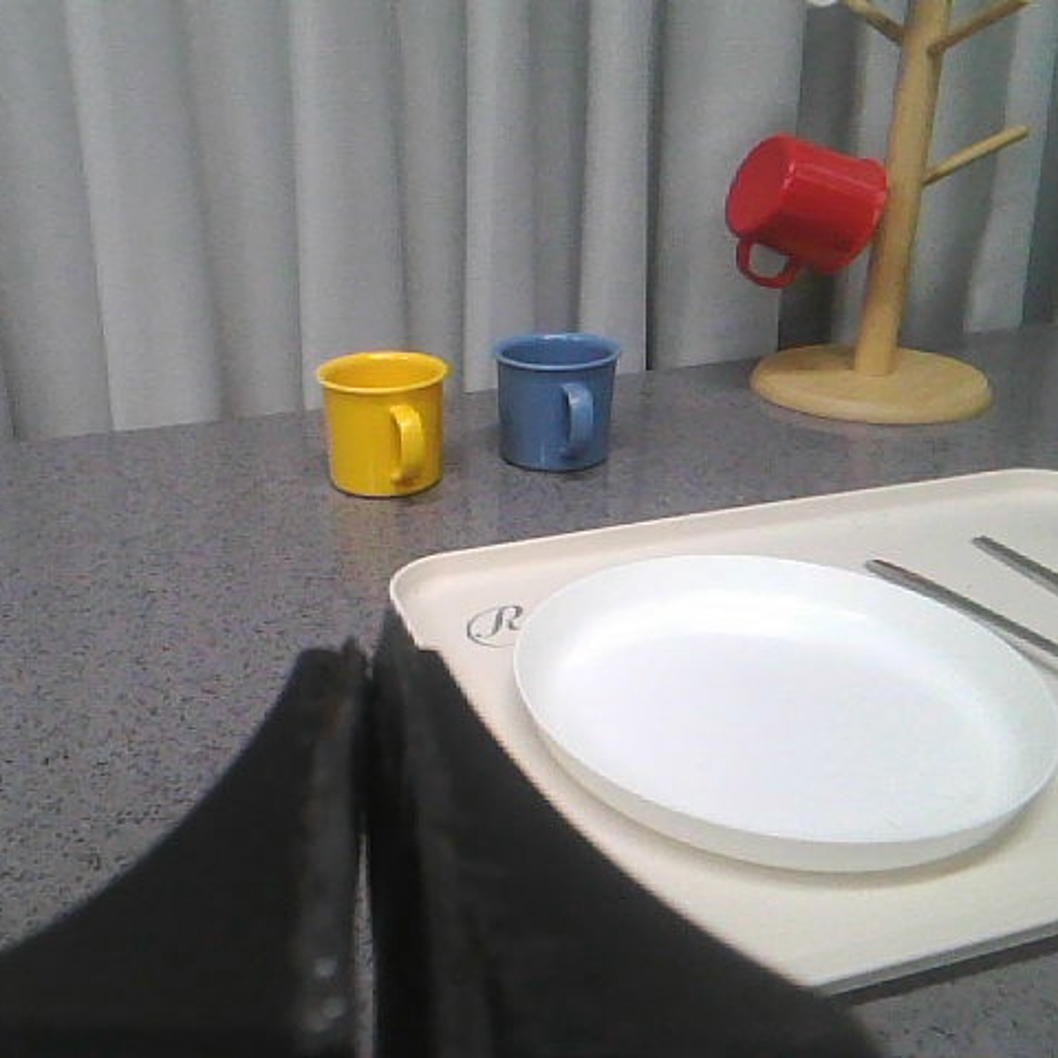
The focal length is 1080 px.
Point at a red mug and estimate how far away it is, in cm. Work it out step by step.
Pixel: (805, 199)
Opposite edges: (728, 196), (870, 237)
Span in the image = √((870 - 728)² + (237 - 196)²) = 148 px
Actual span ≈ 9.6 cm
Distance = focal length × actual span / span in the image = 1080 × 9.6 / 148 = 70.1 cm
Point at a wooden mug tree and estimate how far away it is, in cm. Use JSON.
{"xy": [873, 380], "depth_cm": 76.0}
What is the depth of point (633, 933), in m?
0.067
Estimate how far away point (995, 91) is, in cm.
84.4
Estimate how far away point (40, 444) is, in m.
0.758
